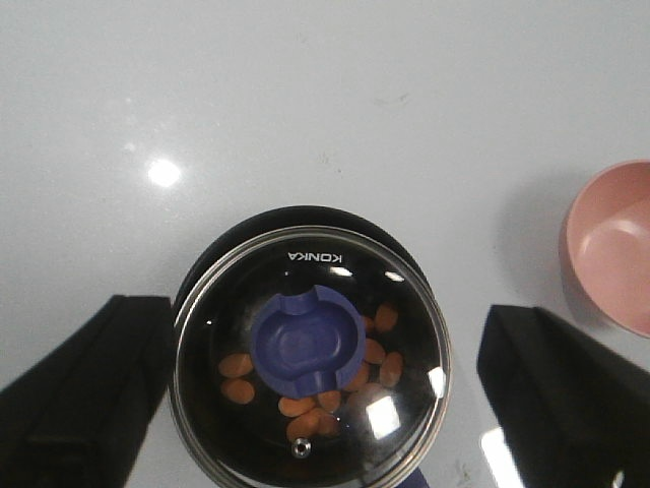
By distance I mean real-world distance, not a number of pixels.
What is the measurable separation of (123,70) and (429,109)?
0.282 metres

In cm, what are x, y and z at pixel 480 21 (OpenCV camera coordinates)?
(14.9, -19.1, 48.1)

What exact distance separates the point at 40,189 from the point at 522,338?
0.438 meters

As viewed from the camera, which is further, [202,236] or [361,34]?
[361,34]

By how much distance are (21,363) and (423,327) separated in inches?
12.13

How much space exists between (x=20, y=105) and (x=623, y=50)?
0.558m

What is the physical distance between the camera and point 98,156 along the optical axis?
1.434ft

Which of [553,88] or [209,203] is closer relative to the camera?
[209,203]

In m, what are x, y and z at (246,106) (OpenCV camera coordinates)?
(-0.072, -0.105, 0.453)

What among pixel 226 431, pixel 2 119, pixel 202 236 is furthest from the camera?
pixel 2 119

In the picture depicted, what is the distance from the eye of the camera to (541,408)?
0.264 feet

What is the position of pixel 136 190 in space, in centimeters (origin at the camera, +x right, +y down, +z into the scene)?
(-16.2, -2.6, 42.8)

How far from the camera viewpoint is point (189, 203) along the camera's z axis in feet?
1.398

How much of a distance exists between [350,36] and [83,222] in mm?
292

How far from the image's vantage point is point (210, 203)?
0.426 m

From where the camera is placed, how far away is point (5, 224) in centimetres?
41.8

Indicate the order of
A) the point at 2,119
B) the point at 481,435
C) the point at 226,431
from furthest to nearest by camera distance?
the point at 2,119, the point at 481,435, the point at 226,431

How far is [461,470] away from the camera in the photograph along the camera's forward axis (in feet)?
1.208

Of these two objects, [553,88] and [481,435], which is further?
[553,88]

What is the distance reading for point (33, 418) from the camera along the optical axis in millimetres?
71

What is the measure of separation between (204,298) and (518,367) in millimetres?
253

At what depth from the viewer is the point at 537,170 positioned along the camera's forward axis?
439 mm

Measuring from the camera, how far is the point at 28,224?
418 millimetres
